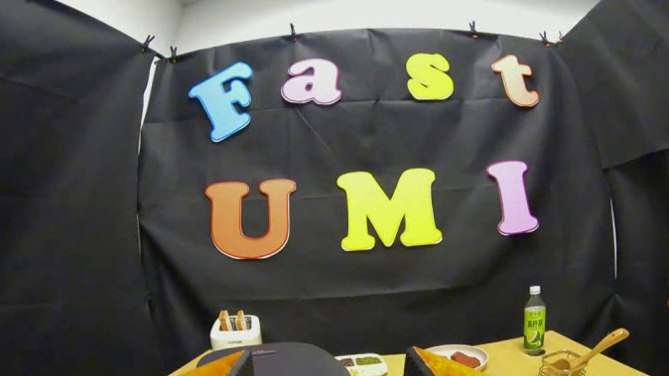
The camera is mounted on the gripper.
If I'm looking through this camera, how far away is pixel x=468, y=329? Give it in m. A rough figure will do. About 0.95 m.
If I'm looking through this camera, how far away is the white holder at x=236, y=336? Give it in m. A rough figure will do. About 0.62 m.
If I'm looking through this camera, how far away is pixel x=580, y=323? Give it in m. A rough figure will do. About 0.84 m.
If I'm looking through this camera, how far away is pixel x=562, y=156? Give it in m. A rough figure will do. About 1.04 m.
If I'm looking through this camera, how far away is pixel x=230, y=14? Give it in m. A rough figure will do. About 1.82 m.
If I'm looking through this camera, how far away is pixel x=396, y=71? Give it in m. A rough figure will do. About 1.18 m.
